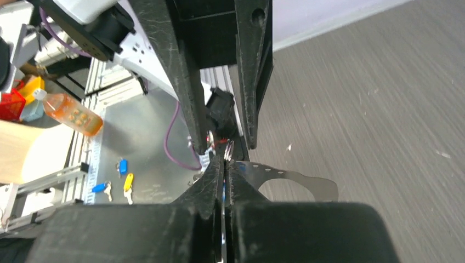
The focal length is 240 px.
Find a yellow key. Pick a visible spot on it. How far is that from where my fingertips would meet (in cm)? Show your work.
Where the fingertips would meet: pixel (224, 163), depth ≈ 14.9 cm
Yellow key: pixel (130, 177), depth ≈ 66.0 cm
Forward = object depth − fingertip depth = 66.0 − 14.9 = 51.1 cm
Right of the fingertips ≈ -27.5 cm
Down from the fingertips ≈ 10.3 cm
Straight-line distance = √(forward² + right² + down²) = √(51.1² + (-27.5)² + 10.3²) = 58.9 cm
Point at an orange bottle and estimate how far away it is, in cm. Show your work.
Position in the image: (63, 108)
Edges: (61, 122), (73, 98)
Span in the image = √((73 − 61)² + (122 − 98)²) = 27 px
Physical span ≈ 7.7 cm
Distance = focal length × physical span ÷ span in the image = 240 × 7.7 ÷ 27 = 68.4 cm
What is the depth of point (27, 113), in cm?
239.1
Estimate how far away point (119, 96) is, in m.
0.850
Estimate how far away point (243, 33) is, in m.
0.135
